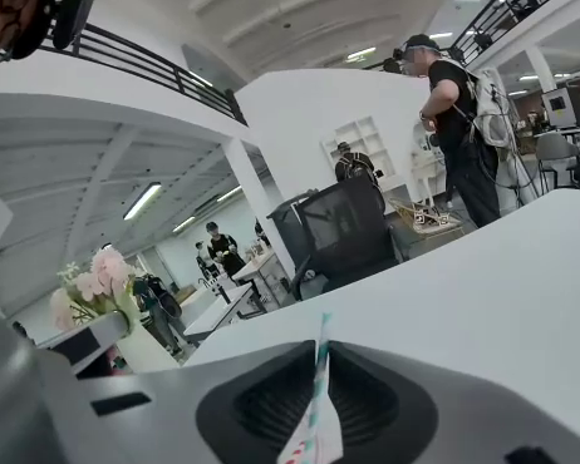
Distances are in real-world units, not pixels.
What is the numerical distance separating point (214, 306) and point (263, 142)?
3309 mm

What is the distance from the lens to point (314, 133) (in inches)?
137.29

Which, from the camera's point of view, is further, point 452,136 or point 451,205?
point 451,205

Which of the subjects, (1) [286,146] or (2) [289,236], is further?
(1) [286,146]

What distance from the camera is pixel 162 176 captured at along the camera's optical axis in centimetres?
343.2

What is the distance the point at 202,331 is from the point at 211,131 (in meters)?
2.487

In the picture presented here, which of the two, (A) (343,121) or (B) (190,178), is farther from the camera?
(B) (190,178)

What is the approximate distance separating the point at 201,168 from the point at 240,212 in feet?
9.478

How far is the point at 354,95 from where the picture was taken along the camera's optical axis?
311.7cm

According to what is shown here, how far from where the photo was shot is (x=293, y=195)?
3896 millimetres

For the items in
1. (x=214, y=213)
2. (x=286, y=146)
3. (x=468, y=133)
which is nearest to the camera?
(x=468, y=133)

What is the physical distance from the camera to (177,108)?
1908 millimetres

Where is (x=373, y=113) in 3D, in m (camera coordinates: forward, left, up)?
(3.093, -1.498, 2.305)

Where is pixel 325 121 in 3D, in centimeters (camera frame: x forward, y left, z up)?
(337.0, -62.7, 216.1)

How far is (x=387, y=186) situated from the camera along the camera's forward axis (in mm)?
3081

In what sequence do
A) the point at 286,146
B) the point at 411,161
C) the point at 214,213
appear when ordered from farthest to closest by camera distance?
1. the point at 214,213
2. the point at 286,146
3. the point at 411,161

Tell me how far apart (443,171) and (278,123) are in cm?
340.9

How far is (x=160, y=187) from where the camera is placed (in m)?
3.015

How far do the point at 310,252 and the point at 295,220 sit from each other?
1404mm

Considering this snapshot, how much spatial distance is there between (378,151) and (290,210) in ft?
7.091

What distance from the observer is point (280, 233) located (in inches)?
105.25

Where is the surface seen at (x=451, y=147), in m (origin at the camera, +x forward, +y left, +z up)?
(0.791, -0.878, 0.506)

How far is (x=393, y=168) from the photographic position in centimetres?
320.4
